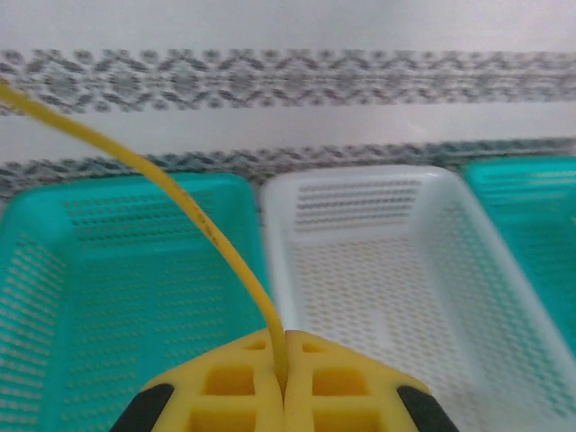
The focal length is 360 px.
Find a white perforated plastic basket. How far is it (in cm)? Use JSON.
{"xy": [432, 234], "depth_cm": 48.8}
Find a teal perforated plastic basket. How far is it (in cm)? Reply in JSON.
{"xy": [54, 271], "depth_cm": 40.8}
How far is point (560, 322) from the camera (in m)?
0.462
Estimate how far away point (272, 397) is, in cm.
6.0
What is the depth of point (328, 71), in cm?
38.9
